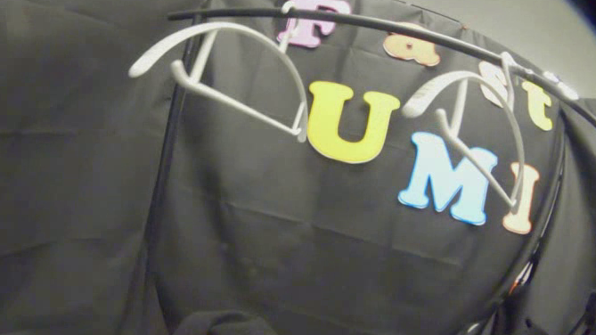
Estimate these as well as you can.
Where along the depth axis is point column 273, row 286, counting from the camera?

86.5 cm

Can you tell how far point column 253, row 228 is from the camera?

90.4 cm

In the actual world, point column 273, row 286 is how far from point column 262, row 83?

84.8 cm

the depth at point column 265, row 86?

106.7 cm

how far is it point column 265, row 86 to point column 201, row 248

72.9 cm

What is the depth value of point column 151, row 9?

76.6 cm

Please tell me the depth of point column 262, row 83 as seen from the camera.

107.0 cm

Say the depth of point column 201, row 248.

90.8 cm

